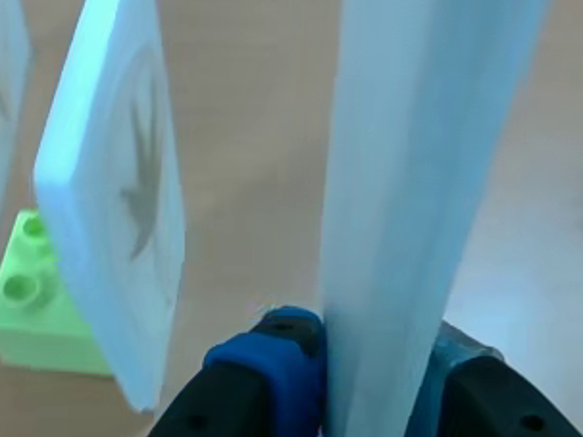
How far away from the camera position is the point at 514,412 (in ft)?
0.35

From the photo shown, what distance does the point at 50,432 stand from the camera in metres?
0.16

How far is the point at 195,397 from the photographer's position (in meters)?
0.11

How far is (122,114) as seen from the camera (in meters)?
0.12

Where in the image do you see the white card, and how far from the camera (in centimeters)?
(431,120), 7.0 centimeters

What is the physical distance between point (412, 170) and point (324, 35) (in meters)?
0.18

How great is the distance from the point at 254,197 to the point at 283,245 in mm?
17

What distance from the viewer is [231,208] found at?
205 millimetres

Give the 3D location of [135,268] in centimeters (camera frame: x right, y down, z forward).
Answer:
(-2.7, 0.9, 13.2)

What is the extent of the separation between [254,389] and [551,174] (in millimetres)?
144

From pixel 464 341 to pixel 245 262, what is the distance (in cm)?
8.1

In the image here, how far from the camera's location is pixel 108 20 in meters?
0.11

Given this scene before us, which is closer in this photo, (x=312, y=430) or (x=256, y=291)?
(x=312, y=430)

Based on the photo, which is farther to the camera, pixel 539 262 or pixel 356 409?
pixel 539 262

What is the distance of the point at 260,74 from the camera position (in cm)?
23.7

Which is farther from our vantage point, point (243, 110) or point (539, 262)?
point (243, 110)

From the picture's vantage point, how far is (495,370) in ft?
0.39

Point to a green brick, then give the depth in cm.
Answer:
(37, 314), 15.8 cm

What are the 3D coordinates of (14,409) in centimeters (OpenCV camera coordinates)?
(-6.3, 4.3, 16.6)
